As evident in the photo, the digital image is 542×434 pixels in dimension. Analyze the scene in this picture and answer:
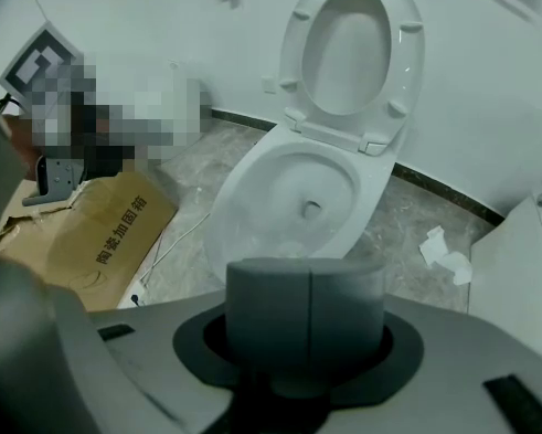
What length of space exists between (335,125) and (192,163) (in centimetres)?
99.0

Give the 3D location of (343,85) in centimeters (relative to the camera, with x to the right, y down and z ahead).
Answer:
(17.7, -34.0, 32.3)

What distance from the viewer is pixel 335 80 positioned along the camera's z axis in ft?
1.068

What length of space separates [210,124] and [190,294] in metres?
1.272

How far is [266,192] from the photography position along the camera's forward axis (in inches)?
19.81

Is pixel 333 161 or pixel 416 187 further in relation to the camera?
pixel 416 187

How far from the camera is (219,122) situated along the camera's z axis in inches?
50.23

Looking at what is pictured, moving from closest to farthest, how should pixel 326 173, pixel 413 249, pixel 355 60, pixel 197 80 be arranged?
pixel 355 60, pixel 326 173, pixel 413 249, pixel 197 80

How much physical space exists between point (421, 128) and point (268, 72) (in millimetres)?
825

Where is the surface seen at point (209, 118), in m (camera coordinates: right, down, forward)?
(-0.584, -0.858, 1.330)

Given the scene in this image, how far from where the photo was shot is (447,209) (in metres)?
0.591

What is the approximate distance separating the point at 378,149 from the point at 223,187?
395 mm

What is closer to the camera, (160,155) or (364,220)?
(364,220)

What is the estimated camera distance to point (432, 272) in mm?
500

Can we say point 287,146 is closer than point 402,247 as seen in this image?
Yes

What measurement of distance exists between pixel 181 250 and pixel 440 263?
119.1 cm

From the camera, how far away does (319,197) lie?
0.572 meters

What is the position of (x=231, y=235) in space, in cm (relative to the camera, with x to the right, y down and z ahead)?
(-8.6, 4.1, 36.2)

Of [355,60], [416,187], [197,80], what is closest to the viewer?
[355,60]

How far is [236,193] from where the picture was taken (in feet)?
1.278

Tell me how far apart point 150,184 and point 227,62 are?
845 millimetres

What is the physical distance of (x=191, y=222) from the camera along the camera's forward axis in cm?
84.1

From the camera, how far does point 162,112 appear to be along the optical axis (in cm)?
84.5
